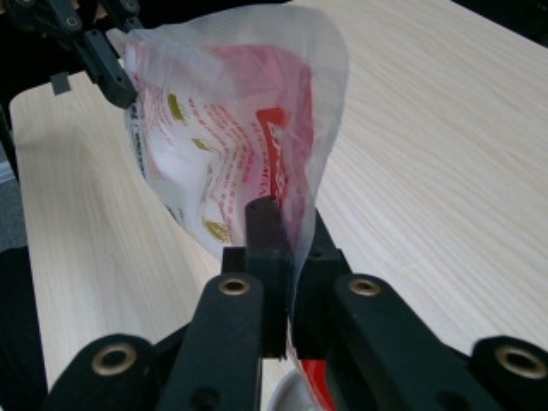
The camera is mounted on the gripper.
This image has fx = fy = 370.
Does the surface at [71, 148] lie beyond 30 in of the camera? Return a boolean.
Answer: false
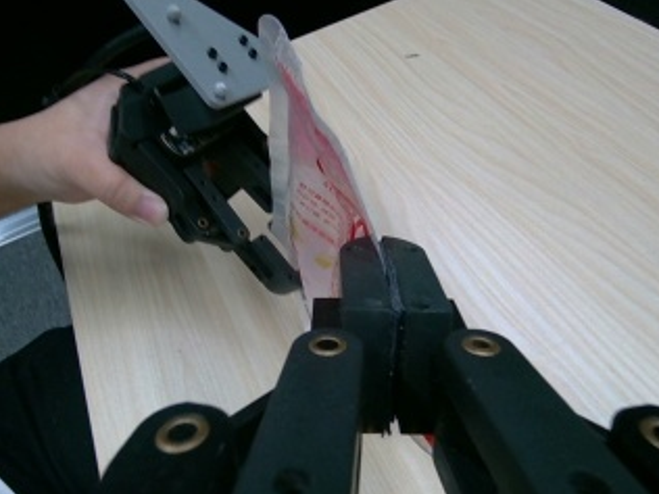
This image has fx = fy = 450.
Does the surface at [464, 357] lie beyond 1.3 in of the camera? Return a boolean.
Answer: true
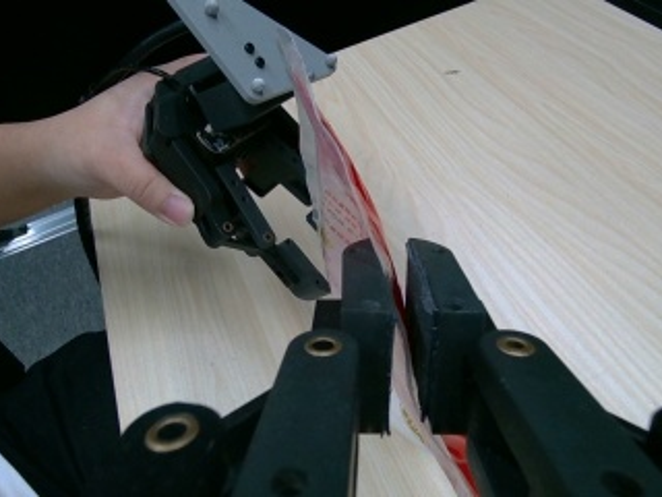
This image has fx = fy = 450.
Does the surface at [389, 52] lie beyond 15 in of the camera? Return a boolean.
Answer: true
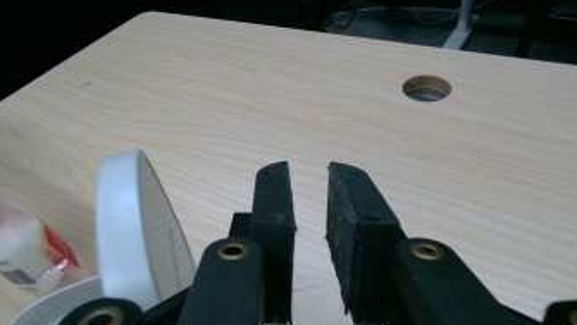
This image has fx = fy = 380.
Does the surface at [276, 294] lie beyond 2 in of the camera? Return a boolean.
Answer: true
